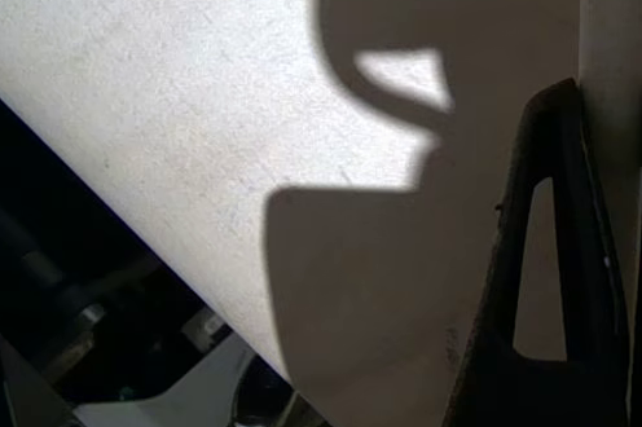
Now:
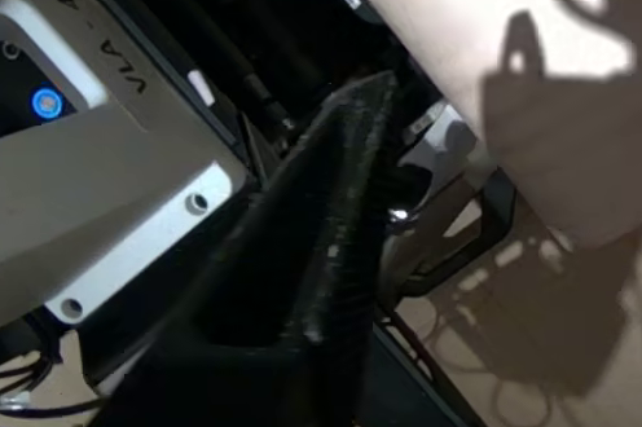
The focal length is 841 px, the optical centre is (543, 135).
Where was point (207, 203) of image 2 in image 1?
out of view
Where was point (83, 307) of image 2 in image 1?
out of view
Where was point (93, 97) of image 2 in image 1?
out of view
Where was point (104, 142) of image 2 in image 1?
out of view
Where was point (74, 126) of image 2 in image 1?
out of view
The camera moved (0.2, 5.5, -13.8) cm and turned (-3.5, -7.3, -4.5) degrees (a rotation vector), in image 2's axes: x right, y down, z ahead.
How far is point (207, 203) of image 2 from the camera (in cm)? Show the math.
In image 1: out of view, so can't triangulate
Depth by eye: about 43.9 cm
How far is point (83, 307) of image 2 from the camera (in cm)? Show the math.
In image 1: out of view, so can't triangulate
Depth by eye: about 45.5 cm
